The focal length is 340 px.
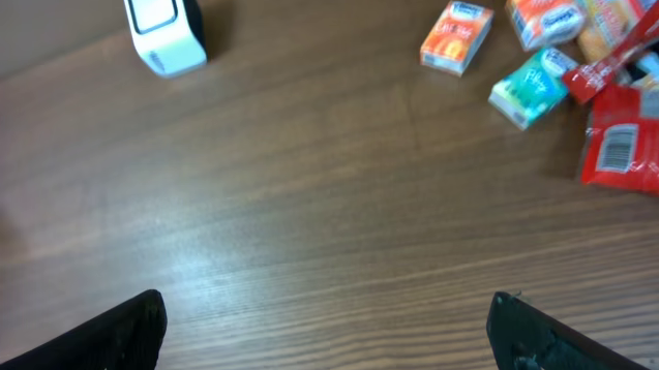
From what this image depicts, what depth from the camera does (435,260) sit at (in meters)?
0.331

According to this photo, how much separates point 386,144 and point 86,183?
0.443 m

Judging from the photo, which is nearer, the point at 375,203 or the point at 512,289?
the point at 512,289

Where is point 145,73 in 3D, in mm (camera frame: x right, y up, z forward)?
(-296, 179, 534)

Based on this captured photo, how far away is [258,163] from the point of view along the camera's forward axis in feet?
1.385

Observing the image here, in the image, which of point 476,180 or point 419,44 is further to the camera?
point 419,44

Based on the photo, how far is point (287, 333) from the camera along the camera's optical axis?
13.64 inches

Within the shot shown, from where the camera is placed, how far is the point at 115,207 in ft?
1.518

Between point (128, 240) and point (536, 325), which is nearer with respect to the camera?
point (536, 325)

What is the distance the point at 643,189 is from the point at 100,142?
0.665 m

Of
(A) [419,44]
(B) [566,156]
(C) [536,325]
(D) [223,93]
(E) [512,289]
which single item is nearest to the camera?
(C) [536,325]

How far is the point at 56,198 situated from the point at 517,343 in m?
0.621

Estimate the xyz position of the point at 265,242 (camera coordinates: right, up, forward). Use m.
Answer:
(-0.074, -0.066, 0.385)

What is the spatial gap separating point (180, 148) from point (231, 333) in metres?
0.257

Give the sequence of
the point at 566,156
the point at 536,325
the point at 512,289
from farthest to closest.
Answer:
the point at 566,156 → the point at 512,289 → the point at 536,325

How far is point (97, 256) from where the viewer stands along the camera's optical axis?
0.444 m

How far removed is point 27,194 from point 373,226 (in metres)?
0.550

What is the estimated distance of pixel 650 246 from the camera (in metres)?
0.288

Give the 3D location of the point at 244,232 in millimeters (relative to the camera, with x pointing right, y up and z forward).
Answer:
(-100, -56, 397)

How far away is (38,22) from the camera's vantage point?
1.848 ft

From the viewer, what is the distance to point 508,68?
1.225 ft

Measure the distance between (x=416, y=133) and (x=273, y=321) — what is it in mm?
257

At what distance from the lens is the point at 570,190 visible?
31.8cm
